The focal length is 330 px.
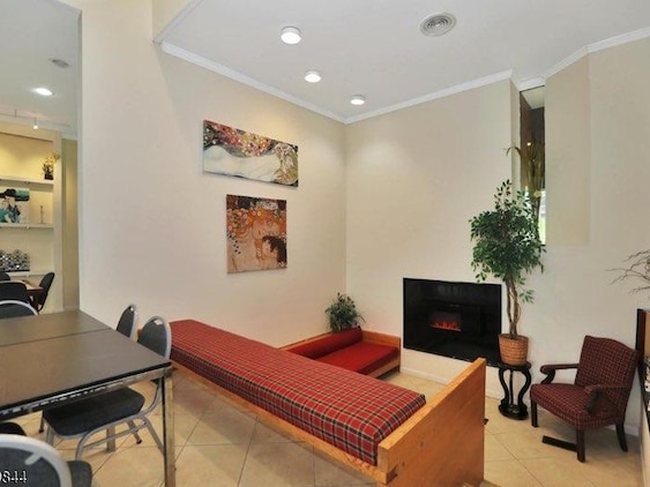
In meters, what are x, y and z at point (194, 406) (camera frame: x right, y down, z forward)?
(-1.06, 1.33, 2.74)

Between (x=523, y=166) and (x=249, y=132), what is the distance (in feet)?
8.98

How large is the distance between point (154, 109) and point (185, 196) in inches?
30.4

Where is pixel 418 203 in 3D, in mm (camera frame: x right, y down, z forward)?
(1083, -461, 3826)

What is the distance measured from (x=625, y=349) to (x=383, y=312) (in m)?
2.32

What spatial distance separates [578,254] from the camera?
2002 mm

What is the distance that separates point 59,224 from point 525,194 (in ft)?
21.8

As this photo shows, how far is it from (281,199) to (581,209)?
113 inches

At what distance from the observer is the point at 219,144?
329 cm

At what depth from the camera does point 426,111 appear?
3744 mm

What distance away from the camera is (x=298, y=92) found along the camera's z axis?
379 cm

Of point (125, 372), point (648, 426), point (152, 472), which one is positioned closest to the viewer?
point (125, 372)

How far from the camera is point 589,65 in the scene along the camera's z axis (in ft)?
4.74

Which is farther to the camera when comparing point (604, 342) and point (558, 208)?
point (604, 342)

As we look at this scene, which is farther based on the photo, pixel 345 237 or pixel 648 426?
pixel 345 237

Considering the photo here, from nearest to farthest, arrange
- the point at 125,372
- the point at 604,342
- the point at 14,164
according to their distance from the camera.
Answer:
the point at 125,372 → the point at 604,342 → the point at 14,164

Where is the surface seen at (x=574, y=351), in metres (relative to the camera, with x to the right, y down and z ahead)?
(2.04, 0.88, 2.68)

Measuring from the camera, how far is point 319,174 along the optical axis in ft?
13.9

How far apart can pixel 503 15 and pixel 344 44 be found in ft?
4.02

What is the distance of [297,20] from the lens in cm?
256

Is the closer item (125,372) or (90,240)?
(125,372)

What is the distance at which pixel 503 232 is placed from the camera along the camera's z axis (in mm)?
2900

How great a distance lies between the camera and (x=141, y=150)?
9.27 feet
